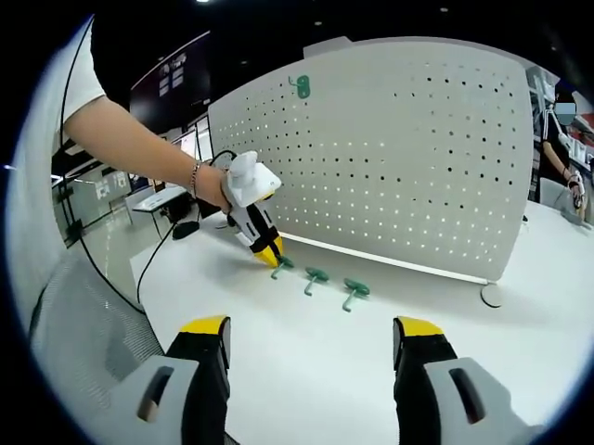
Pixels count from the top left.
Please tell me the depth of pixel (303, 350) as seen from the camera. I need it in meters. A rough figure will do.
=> Somewhere near 0.20m.
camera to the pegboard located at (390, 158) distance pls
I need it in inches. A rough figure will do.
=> I'd say 10in.
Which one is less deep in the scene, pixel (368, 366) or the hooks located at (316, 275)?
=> pixel (368, 366)
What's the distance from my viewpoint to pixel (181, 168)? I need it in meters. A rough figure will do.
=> Roughly 0.26m.
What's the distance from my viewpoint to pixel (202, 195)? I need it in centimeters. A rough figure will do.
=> Roughly 29cm from the viewpoint.
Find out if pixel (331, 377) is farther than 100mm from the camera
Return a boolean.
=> True
